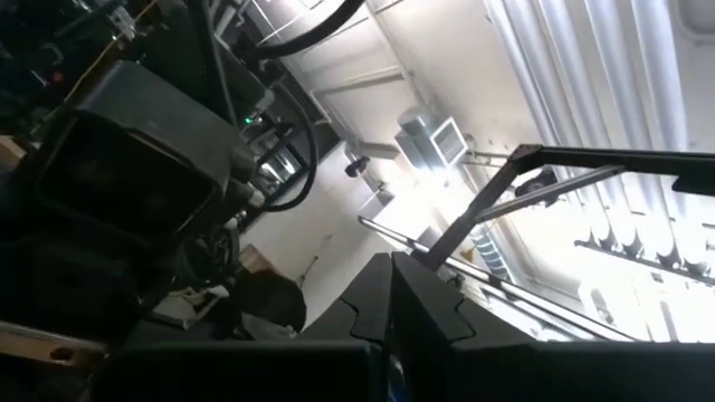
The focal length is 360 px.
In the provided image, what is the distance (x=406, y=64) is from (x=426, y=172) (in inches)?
38.16

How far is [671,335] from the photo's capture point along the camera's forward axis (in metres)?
2.26

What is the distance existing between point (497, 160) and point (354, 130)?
218.1cm

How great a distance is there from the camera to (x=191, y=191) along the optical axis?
4.74 inches

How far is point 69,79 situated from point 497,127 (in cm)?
400.2

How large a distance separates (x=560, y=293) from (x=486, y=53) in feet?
8.50

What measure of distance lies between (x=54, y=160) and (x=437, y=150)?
9.848ft

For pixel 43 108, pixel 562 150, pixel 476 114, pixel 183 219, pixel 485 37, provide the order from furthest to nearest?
1. pixel 43 108
2. pixel 476 114
3. pixel 485 37
4. pixel 562 150
5. pixel 183 219

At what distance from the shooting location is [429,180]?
11.366 feet

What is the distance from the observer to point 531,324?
417.4cm

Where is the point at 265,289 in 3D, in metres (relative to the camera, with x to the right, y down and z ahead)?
(-0.706, 0.639, 2.702)

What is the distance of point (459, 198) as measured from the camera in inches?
142.72

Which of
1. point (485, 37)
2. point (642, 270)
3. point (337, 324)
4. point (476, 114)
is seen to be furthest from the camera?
point (476, 114)

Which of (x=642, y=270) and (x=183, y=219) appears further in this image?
(x=642, y=270)

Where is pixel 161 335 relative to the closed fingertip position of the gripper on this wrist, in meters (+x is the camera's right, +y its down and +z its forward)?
(-0.080, 0.027, 0.017)

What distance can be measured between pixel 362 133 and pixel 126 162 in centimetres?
468.1

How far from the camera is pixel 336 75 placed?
13.358 feet

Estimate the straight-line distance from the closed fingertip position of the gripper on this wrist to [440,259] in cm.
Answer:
69.6

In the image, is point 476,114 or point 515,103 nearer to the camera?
point 515,103

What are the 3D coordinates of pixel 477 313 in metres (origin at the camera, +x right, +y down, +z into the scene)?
(0.022, 0.020, 0.067)

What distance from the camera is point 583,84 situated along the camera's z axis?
156.8 centimetres

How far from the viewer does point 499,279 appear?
9.564 ft

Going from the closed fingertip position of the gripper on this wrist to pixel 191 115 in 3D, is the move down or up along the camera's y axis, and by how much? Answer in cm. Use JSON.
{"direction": "up", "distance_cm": 5.1}

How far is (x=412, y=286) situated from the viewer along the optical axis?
0.262 ft

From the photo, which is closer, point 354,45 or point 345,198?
point 354,45

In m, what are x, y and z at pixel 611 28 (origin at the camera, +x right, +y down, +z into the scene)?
(0.949, -0.663, 1.347)

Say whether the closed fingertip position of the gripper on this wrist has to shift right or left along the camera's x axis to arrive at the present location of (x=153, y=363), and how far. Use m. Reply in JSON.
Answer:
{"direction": "left", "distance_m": 0.030}
